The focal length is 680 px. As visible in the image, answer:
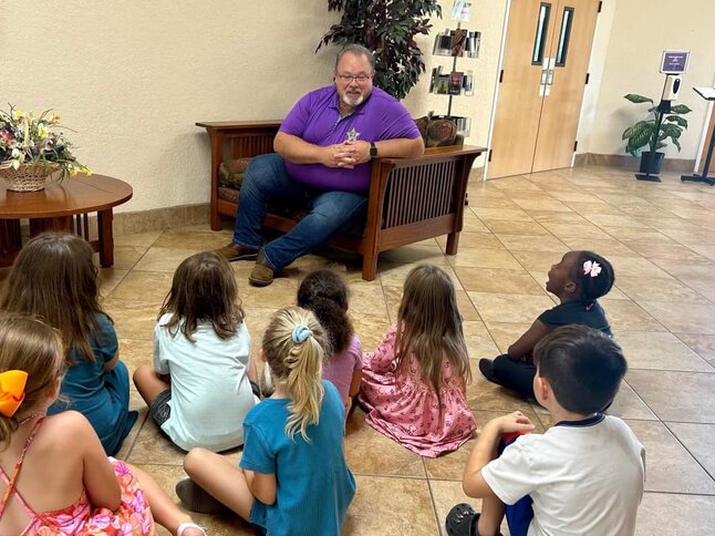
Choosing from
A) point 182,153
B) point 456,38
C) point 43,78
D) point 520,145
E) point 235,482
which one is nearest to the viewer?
point 235,482

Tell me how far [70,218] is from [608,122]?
7.17 m

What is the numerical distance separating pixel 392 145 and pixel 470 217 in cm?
205

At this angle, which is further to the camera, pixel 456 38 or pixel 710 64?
pixel 710 64

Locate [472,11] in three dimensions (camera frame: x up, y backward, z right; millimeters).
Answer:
(2325, -6380, 1034)

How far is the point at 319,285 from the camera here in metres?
2.04

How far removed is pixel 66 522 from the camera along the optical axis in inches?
48.0

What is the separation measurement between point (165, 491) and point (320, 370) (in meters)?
0.66

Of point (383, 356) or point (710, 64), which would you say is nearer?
point (383, 356)

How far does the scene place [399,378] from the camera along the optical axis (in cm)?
224

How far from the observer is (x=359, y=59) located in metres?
3.53

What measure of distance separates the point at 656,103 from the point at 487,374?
6.97 meters

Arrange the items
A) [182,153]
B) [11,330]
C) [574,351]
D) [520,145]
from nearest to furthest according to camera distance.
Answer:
[11,330] < [574,351] < [182,153] < [520,145]

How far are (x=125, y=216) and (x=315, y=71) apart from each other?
1.77 meters

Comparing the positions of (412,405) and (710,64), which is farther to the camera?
(710,64)

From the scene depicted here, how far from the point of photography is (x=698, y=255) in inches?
190

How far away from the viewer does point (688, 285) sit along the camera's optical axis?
13.6 feet

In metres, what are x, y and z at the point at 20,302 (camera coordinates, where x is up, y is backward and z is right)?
(-0.09, -1.73, -0.88)

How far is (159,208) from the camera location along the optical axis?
4356 millimetres

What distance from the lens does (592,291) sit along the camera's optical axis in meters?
2.34

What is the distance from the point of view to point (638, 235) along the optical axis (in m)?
5.31

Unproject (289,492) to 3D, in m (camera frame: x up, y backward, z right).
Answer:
(-0.52, -1.57, -0.16)

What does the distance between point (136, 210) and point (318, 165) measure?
4.33 ft
